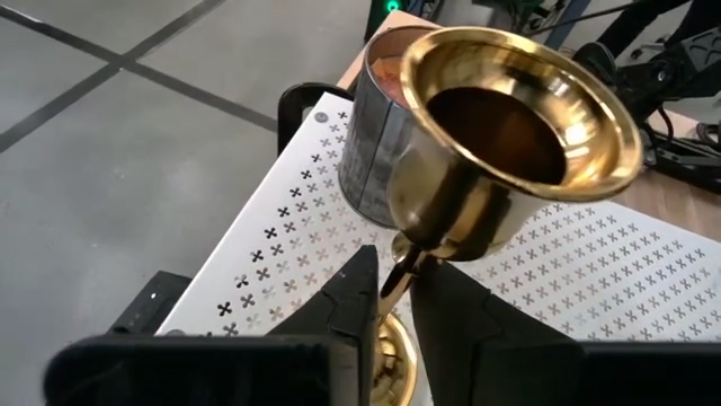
Q: pointing line of jaws within 40 millimetres of the silver can
True or false?
A: True
Q: Robot self-check: advance 200 millimetres in gripper direction; still short of the silver can? True or false?
A: False
